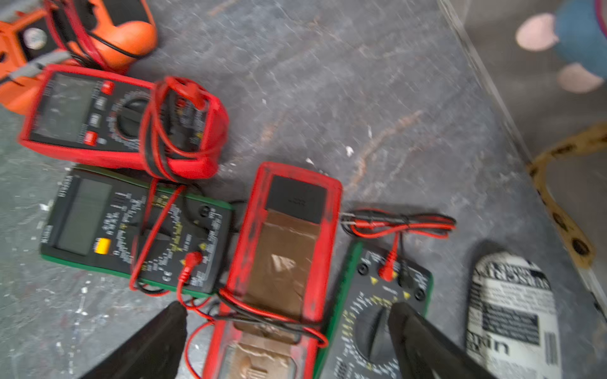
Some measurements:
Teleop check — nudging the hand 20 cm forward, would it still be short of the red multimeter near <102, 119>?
No.
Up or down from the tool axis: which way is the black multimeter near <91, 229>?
For pointing at the black multimeter near <91, 229>, the required vertical shift in the gripper's frame is down.
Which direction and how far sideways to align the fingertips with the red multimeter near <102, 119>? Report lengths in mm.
It's 170 mm to the left.
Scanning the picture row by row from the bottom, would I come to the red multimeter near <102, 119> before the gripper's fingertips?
No.
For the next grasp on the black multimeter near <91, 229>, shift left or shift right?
Should be left.
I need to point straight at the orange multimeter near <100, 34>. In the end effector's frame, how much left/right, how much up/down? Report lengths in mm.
Go 192 mm to the left and 122 mm up.
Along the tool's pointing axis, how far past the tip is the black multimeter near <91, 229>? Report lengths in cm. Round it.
9 cm or so.
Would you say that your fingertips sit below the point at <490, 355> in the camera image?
No.
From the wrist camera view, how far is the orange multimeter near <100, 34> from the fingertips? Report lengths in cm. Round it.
I estimate 29 cm.
